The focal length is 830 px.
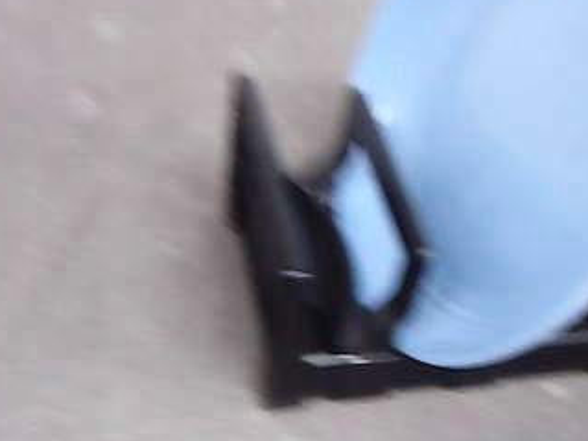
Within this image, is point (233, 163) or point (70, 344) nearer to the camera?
point (70, 344)

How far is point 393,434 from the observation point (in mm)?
335

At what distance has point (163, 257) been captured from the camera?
395 millimetres

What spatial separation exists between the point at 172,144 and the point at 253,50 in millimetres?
108

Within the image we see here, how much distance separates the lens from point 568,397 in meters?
0.360

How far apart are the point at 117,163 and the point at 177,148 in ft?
0.110

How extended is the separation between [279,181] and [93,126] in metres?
0.171

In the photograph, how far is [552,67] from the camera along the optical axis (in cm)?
33.1

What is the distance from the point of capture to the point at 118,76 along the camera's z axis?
0.494 m

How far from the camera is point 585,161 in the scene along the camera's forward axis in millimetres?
302

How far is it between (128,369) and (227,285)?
6.4 cm

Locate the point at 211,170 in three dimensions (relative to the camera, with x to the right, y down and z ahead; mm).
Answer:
(-43, -26, 445)

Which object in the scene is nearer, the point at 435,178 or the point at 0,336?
the point at 0,336

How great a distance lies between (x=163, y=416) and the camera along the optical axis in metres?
0.331

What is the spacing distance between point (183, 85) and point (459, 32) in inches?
6.94

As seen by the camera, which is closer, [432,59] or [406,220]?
[406,220]

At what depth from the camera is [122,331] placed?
36.0 centimetres

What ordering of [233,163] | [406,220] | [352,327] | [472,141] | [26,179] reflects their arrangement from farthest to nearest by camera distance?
1. [26,179]
2. [233,163]
3. [472,141]
4. [352,327]
5. [406,220]

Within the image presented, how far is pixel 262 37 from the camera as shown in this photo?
544mm

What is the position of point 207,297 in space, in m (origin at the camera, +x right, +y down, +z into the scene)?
(-0.039, 0.035, 0.379)

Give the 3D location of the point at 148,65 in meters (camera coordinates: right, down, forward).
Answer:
(-0.084, -0.089, 0.505)

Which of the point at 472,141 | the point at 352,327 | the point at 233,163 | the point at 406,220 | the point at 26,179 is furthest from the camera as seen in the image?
the point at 26,179
